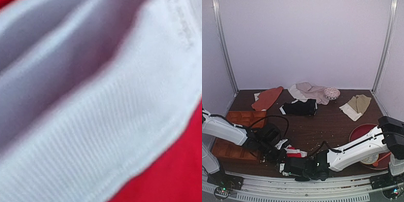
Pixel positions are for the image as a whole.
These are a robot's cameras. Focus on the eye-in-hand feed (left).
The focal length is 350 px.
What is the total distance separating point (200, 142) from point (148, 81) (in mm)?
23

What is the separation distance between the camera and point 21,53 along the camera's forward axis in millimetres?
59

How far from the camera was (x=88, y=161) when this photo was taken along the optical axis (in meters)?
0.055

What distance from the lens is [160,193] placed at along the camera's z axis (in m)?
0.066

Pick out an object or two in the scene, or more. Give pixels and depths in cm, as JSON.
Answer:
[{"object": "underwear", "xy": [78, 190], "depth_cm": 5.5}]

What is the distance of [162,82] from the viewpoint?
6.1cm

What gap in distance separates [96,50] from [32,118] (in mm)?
16

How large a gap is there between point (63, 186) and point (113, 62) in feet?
0.070

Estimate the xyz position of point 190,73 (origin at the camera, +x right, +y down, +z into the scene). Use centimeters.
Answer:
(1.7, -0.5, 6.4)

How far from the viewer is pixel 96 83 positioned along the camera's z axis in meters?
0.054

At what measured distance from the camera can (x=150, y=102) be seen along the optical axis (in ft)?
0.196

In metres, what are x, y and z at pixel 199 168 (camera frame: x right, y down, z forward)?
(0.022, 0.015, 0.075)

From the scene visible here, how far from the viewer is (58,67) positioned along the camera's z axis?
0.191ft

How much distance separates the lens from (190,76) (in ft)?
0.211
